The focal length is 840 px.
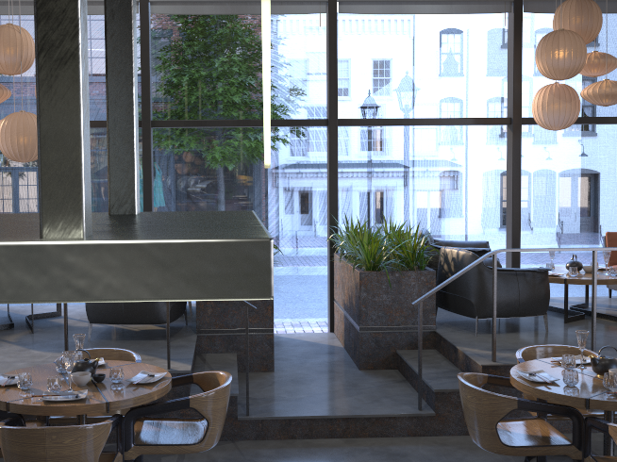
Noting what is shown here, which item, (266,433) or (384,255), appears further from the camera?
(384,255)

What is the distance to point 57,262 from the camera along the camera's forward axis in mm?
529

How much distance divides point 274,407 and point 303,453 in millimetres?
584

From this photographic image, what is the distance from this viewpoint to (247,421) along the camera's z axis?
6.19 meters

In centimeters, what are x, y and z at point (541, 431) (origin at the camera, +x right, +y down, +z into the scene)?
(138, 119, 507)

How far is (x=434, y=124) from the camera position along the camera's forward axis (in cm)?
946

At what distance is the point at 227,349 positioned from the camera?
753cm

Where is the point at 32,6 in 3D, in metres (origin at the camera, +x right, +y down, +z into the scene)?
(-3.00, -2.45, 8.93)

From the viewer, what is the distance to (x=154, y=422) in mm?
5179

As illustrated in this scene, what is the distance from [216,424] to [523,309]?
3.58m

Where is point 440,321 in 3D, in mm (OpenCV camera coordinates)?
(1263, 868, 8154)

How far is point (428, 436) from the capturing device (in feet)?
20.8

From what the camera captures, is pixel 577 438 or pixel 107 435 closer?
pixel 107 435

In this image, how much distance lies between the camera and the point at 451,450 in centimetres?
603

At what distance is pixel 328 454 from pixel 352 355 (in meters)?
2.23

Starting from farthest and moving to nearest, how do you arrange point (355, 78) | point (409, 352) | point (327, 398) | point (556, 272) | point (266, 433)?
1. point (355, 78)
2. point (556, 272)
3. point (409, 352)
4. point (327, 398)
5. point (266, 433)

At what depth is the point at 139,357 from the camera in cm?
568

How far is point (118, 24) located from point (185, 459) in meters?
5.28

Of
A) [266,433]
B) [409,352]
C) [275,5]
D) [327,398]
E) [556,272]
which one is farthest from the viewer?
[275,5]

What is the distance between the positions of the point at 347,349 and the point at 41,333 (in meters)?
2.96

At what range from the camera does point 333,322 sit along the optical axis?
9455 millimetres

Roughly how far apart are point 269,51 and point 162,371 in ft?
6.78
